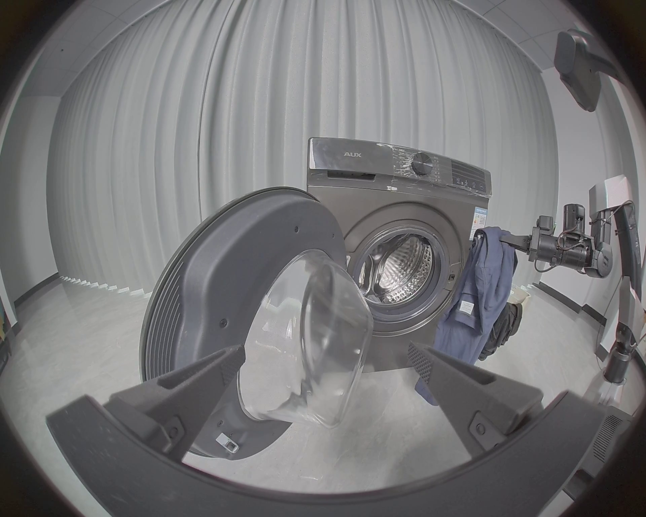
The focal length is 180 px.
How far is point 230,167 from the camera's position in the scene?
831mm

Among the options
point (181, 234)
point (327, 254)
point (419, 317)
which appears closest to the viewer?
point (327, 254)

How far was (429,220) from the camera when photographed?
457mm

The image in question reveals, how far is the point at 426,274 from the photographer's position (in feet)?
1.918

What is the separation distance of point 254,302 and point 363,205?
1.221 ft

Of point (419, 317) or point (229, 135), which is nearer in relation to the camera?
point (419, 317)

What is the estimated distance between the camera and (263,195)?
0.176 meters

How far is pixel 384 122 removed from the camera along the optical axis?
0.773 metres

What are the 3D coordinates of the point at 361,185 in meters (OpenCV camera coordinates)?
(0.097, -0.184, 0.415)

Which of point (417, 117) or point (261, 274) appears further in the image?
point (417, 117)

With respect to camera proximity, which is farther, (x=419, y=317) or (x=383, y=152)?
(x=419, y=317)

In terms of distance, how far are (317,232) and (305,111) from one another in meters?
0.873

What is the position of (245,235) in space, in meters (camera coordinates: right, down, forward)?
(-0.064, -0.019, 0.138)

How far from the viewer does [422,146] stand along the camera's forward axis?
0.877 m

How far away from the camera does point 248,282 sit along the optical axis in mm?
148

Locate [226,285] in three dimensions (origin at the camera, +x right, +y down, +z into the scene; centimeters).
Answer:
(-7.5, 2.1, 12.5)

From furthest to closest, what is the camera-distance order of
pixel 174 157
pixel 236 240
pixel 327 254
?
pixel 174 157
pixel 327 254
pixel 236 240

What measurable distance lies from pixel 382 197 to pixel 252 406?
1.606 feet

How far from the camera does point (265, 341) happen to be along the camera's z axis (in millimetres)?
168

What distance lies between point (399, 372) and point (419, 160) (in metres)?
0.817

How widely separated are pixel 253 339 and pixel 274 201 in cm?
14.3

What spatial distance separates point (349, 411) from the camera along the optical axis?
505mm

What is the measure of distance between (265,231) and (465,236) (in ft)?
1.966
